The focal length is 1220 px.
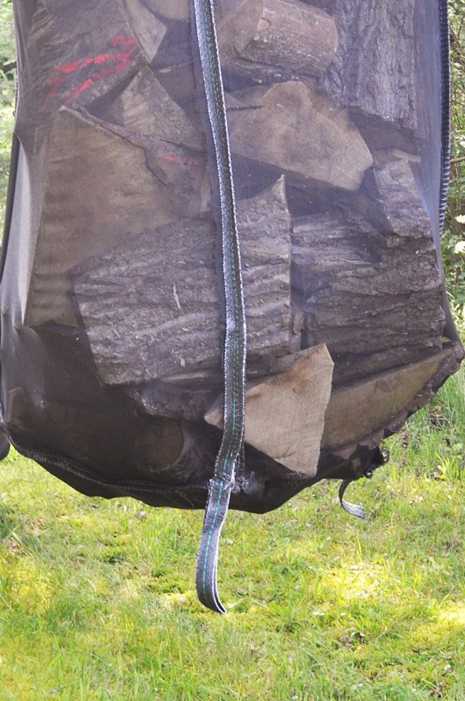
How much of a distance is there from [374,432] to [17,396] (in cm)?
48

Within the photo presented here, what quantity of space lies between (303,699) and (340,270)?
5.79 feet

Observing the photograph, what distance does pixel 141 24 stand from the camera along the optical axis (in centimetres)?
143

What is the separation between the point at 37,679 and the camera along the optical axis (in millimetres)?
3075

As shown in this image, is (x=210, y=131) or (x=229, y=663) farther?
(x=229, y=663)

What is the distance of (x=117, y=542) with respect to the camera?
13.4 feet

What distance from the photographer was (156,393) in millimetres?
1447

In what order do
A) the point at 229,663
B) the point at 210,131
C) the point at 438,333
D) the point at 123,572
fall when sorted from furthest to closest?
the point at 123,572
the point at 229,663
the point at 438,333
the point at 210,131

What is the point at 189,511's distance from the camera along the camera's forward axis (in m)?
4.22

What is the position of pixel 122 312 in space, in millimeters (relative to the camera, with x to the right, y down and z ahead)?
(-129, -45, 1427)

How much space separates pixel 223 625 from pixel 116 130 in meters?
2.23

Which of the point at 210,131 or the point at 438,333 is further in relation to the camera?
the point at 438,333

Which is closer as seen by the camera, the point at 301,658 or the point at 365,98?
the point at 365,98

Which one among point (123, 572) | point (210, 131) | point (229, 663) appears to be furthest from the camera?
point (123, 572)

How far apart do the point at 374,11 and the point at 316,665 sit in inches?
79.9

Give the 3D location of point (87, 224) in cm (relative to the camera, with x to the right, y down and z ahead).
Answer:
(-17, -15, 144)

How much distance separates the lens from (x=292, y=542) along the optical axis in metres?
4.03

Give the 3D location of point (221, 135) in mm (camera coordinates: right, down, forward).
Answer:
(-12, -244, 1373)

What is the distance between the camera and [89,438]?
5.01 feet

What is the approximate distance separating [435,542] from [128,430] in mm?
2693

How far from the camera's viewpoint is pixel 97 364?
4.72 feet

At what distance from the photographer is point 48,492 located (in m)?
4.59

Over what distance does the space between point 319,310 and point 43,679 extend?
73.1 inches
